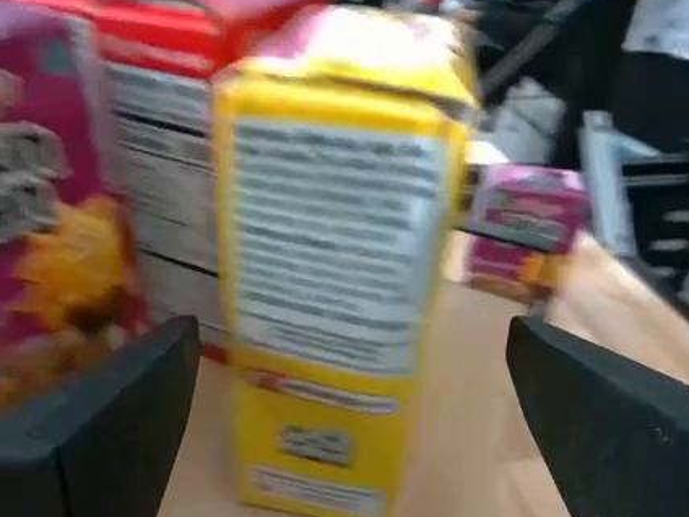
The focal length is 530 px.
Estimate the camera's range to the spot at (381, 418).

~12.3 cm.

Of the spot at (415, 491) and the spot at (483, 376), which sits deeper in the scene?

The spot at (483, 376).

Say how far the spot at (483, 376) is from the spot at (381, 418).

~9.2 cm.

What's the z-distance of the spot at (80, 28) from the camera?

~12.7 cm.

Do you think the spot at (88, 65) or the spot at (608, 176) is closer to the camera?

The spot at (88, 65).

